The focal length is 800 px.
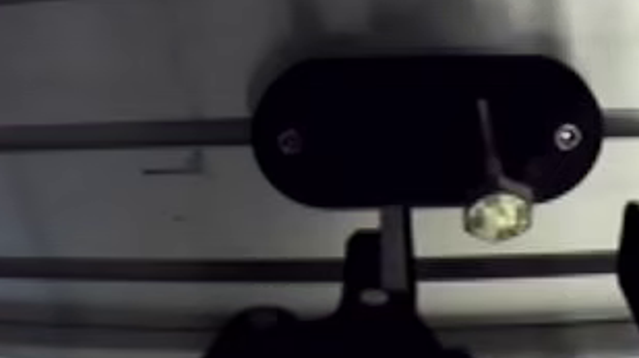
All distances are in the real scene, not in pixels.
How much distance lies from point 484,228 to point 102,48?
0.417ft

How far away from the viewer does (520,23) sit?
8.77 inches

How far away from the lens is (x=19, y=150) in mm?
255

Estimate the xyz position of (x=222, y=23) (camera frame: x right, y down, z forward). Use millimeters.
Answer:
(-29, -46, 230)

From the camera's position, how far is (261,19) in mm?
229

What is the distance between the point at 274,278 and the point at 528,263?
8.6 cm

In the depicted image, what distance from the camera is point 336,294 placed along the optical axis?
268mm

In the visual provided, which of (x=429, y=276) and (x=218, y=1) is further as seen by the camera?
(x=429, y=276)

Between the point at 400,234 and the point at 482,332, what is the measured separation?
12.0cm

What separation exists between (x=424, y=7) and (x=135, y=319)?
15.0 centimetres

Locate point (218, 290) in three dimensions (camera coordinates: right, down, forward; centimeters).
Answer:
(-3.5, 3.8, 27.1)

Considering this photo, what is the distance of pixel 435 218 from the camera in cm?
25.0

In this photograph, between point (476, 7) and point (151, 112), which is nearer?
point (476, 7)

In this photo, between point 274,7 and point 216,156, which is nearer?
point 274,7

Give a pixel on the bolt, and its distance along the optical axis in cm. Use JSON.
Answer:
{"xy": [495, 214], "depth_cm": 19.4}

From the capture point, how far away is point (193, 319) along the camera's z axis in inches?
10.89

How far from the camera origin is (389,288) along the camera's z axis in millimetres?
141

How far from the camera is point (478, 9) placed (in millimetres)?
222
